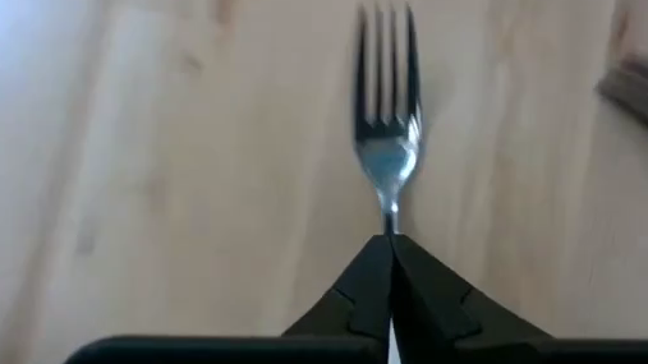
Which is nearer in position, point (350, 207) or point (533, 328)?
point (533, 328)

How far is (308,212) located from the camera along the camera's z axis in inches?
5.55

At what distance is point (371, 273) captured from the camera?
80mm

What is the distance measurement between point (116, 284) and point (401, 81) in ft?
0.392

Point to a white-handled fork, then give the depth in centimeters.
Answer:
[386, 129], 13.7 centimeters

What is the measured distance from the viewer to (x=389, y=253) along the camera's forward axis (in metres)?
0.091

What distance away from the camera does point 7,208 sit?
0.153 metres

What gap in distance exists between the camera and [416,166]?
0.452ft

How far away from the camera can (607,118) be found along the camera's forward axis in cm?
13.1

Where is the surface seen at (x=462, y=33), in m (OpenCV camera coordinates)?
(0.048, -0.051, 0.139)

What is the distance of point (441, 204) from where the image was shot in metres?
0.136

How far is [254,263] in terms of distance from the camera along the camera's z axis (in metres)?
0.142

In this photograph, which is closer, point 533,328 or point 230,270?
point 533,328

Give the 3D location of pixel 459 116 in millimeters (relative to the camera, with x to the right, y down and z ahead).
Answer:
(46, -22, 137)

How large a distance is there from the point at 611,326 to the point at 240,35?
0.159m

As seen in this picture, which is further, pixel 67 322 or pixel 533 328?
pixel 67 322

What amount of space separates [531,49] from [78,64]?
15.9 centimetres
